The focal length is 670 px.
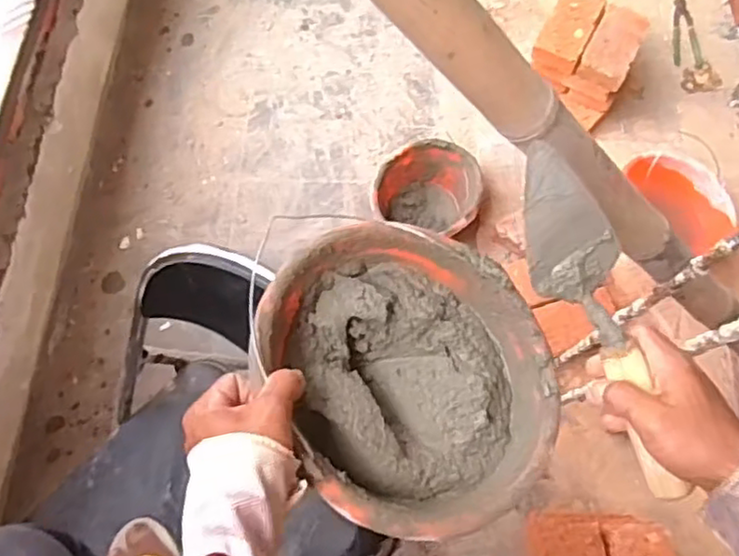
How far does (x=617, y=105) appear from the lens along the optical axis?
1.686 m

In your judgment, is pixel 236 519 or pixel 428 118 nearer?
pixel 236 519

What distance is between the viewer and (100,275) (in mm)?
1641

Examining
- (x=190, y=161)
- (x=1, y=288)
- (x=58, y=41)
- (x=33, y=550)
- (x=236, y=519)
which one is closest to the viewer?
(x=236, y=519)

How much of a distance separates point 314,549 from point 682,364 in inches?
25.81

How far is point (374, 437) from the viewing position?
1.771ft

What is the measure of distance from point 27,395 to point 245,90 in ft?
3.013

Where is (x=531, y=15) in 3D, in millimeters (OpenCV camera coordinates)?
(461, -745, 1815)

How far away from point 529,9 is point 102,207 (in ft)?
4.167

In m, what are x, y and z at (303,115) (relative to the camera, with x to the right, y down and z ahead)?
(-0.177, -0.440, 1.776)

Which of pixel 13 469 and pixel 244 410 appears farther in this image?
pixel 13 469

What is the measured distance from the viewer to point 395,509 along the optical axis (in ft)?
1.677

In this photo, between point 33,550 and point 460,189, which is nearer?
point 33,550

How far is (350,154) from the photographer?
5.700 ft

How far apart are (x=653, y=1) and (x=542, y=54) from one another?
65.6 centimetres

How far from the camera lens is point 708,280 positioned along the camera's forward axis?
3.198 feet

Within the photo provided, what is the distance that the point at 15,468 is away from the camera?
4.616 ft

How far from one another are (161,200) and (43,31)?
481 millimetres

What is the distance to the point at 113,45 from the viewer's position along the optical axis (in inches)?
68.68

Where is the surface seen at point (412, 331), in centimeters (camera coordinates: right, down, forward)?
(3.8, 4.6, 58.9)

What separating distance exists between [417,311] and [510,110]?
0.196 metres

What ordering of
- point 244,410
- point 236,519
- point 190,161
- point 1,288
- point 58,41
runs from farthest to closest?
point 190,161 > point 58,41 > point 1,288 > point 244,410 > point 236,519

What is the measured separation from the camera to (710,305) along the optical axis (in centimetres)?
98.6
